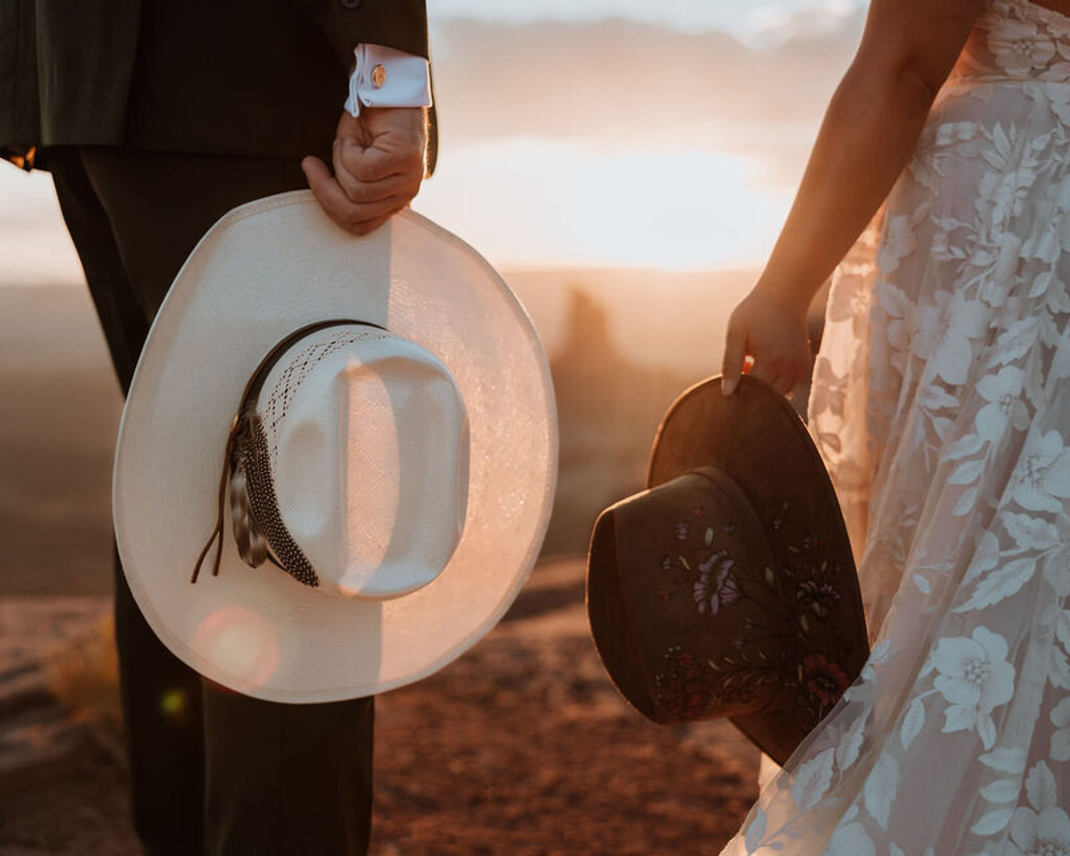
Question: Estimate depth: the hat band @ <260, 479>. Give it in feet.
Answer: about 4.2 ft

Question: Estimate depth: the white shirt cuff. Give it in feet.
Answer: about 4.2 ft

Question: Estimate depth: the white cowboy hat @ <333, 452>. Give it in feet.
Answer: about 4.2 ft

